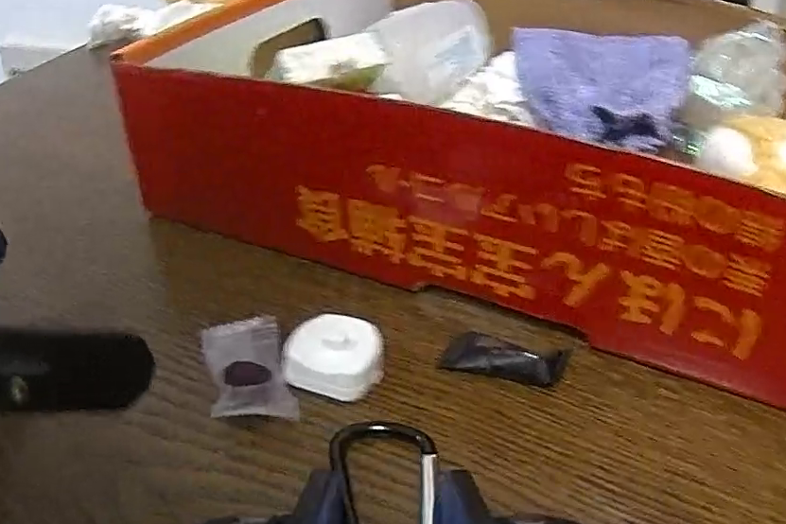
To touch the white round cap near x=333, y=355 and then the small dark packet near x=475, y=355, should the gripper travel to the left or right?
right

Cropping away the half of the image without the part of the red cardboard box near x=775, y=299, which half would be kept, right or left?
right

Viewing this photo the right way up, on which side of the small dark packet near x=475, y=355 does the white round cap near x=333, y=355 appear: left or right?
left

